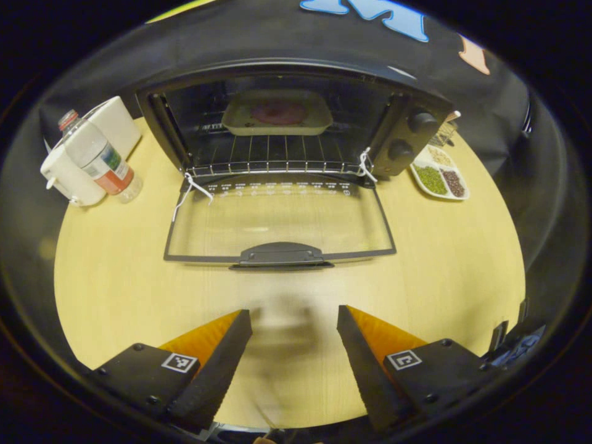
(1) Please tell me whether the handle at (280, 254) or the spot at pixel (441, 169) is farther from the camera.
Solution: Comparing the spot at pixel (441, 169) and the handle at (280, 254), the more distant object is the spot at pixel (441, 169).
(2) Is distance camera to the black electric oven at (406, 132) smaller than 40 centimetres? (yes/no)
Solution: Yes
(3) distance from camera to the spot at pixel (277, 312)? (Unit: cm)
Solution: The spot at pixel (277, 312) has a depth from the camera of 19.3 centimetres.
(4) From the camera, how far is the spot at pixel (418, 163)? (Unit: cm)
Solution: The z-distance from the camera to the spot at pixel (418, 163) is 30.2 centimetres.
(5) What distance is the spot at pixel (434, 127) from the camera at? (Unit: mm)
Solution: Seen from the camera, the spot at pixel (434, 127) lies at a depth of 150 millimetres.
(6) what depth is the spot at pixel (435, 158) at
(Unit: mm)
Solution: The spot at pixel (435, 158) lies at roughly 316 millimetres from the camera.
